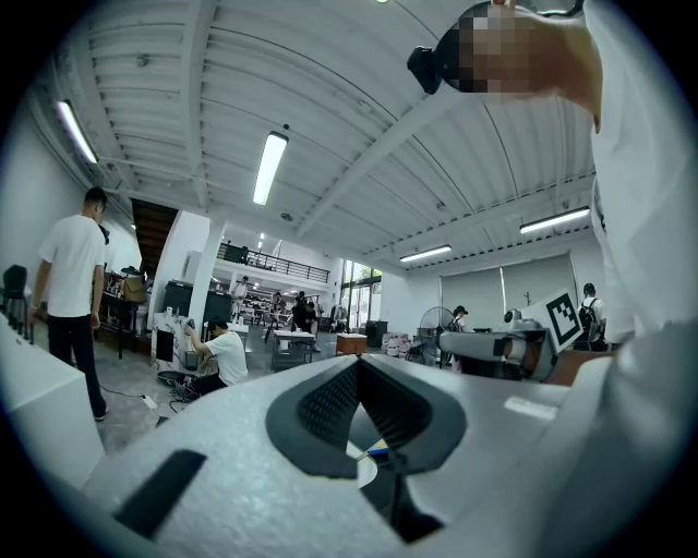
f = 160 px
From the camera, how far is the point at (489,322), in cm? Approximately 337 centimetres.
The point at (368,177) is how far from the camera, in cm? Somewhere near 191 centimetres.
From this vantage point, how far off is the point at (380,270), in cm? Its depth is about 443 centimetres.
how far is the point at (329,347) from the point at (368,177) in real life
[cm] That's roughly 382 centimetres.
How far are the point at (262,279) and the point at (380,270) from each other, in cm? 356 centimetres or so.
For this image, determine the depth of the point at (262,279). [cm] I'd estimate 473 centimetres.
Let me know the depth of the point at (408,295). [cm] Approximately 483 centimetres.
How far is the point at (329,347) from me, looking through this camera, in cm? About 402 centimetres.
